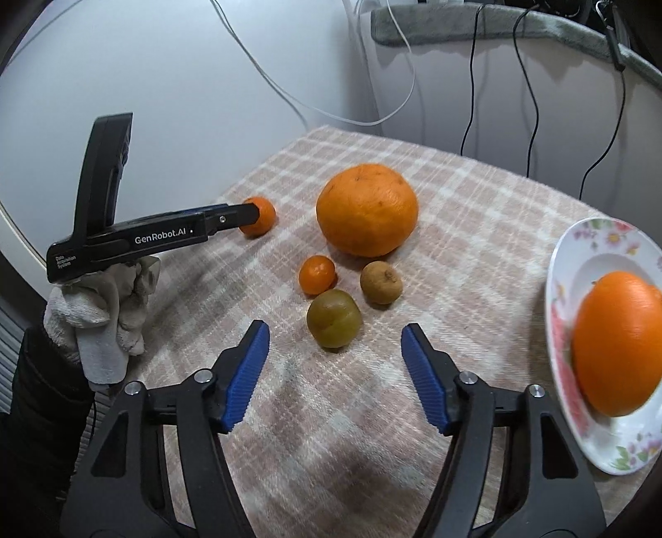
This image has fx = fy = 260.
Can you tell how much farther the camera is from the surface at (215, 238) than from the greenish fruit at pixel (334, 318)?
Approximately 12.0 centimeters.
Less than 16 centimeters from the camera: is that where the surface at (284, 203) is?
No.
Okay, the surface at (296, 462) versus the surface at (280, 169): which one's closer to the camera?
The surface at (296, 462).
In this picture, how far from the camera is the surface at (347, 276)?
Approximately 18.5 centimeters.
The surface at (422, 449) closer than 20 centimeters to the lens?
Yes.
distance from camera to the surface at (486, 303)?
Approximately 14.0 centimeters.
